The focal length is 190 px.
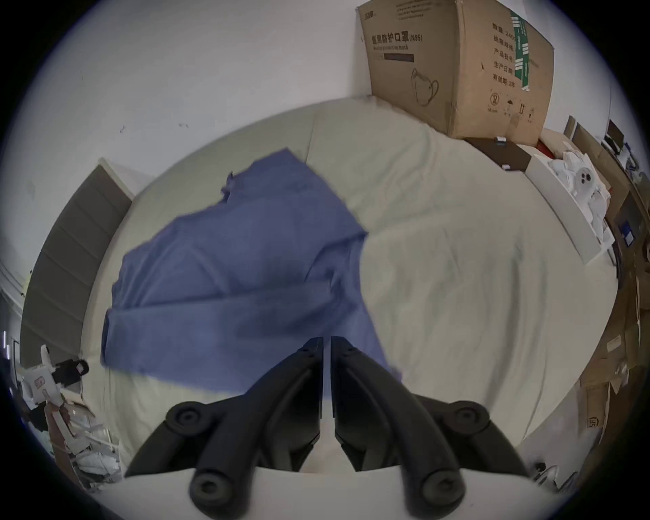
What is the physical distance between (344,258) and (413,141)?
36.5 centimetres

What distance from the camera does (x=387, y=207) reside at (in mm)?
275

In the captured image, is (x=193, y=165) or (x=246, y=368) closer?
(x=246, y=368)

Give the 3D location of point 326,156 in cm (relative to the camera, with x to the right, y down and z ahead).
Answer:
(0.3, -22.8, 38.3)

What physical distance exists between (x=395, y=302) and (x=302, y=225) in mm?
172

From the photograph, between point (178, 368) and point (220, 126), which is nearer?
point (178, 368)

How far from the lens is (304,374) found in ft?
0.232

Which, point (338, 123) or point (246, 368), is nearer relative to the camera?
point (246, 368)

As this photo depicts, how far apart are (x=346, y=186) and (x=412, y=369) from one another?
0.288 metres

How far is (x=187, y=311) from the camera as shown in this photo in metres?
0.246

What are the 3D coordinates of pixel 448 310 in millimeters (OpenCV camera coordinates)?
(141, 58, 186)

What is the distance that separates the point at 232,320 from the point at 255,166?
37.4 centimetres

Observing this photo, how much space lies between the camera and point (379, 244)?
245 mm

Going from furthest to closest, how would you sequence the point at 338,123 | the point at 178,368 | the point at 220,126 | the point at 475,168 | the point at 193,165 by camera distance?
the point at 220,126, the point at 193,165, the point at 338,123, the point at 475,168, the point at 178,368

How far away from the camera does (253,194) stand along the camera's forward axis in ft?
1.177

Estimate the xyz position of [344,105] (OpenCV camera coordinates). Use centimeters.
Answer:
(7.6, -61.5, 60.3)

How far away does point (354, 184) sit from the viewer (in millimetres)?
315

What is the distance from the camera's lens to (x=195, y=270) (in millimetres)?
288

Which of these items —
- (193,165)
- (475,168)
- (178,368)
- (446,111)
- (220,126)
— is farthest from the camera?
(220,126)

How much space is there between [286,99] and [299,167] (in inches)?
24.82

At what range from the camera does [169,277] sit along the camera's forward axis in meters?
0.296

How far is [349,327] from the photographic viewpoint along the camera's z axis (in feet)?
0.635

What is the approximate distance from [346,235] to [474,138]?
524mm
